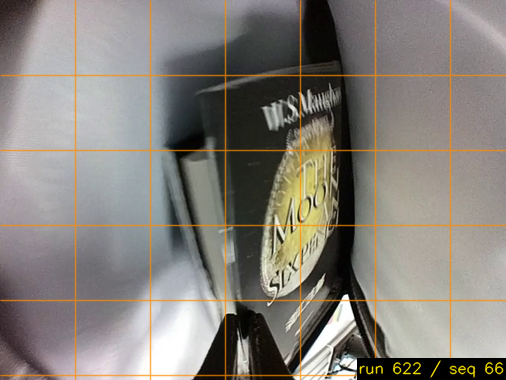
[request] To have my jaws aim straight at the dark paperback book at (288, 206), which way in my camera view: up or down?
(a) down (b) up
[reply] b
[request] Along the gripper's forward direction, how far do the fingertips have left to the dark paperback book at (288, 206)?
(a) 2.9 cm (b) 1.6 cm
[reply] a
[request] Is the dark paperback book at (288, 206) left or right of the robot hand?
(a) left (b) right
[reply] b
